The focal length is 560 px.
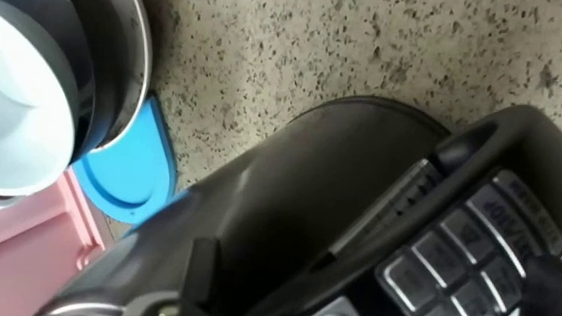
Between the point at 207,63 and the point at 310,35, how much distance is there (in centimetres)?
8.3

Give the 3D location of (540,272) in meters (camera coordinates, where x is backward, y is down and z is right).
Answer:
(-0.150, 0.031, 0.070)

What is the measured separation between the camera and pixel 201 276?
130 millimetres

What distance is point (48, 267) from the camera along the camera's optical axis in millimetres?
470

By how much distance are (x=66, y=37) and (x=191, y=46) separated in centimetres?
8.9

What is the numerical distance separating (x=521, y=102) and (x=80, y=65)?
265 millimetres

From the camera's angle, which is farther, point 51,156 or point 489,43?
point 51,156

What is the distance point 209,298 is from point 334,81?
26.3cm

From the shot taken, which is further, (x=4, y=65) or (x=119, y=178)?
(x=119, y=178)

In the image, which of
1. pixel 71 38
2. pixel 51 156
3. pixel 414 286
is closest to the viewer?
pixel 414 286

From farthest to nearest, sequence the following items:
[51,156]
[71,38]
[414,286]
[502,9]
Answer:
[51,156] → [71,38] → [502,9] → [414,286]

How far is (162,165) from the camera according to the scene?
441mm

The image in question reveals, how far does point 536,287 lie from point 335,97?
0.766 feet

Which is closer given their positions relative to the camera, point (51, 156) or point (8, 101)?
point (51, 156)

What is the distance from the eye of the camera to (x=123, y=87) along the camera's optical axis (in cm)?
40.4

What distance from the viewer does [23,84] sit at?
0.430 meters

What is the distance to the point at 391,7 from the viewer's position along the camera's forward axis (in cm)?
33.9

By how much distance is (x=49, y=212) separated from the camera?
0.486m

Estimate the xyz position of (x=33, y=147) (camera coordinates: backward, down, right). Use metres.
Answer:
(-0.420, -0.008, -0.187)

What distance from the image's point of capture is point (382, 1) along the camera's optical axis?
341mm

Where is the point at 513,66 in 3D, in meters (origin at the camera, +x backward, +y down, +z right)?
(-0.318, -0.050, 0.129)

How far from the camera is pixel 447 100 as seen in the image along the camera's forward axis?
339 mm

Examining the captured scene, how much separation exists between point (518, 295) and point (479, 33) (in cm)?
19.1
